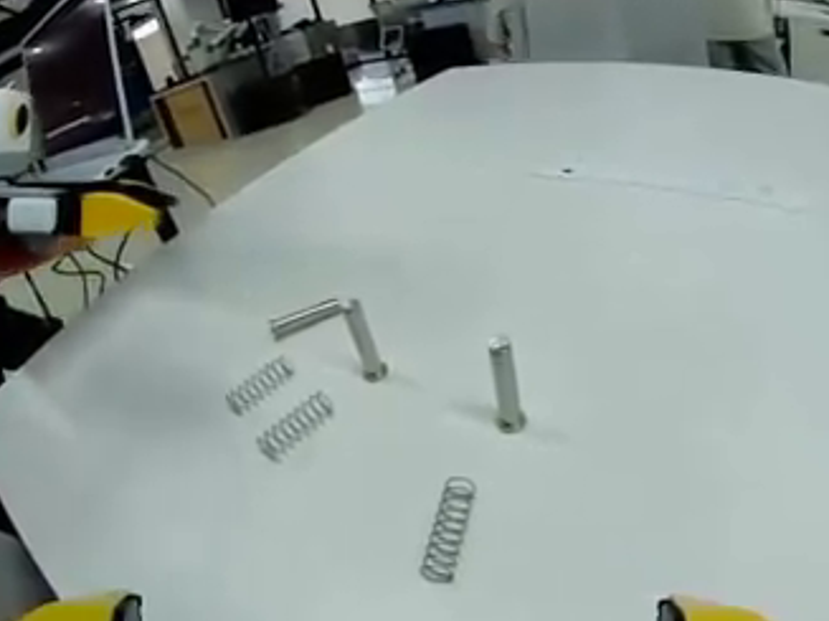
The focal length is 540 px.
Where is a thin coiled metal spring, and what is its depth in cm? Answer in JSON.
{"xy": [242, 399], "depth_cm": 37.6}
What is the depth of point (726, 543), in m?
0.203
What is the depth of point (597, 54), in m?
1.071
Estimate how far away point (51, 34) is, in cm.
53.7
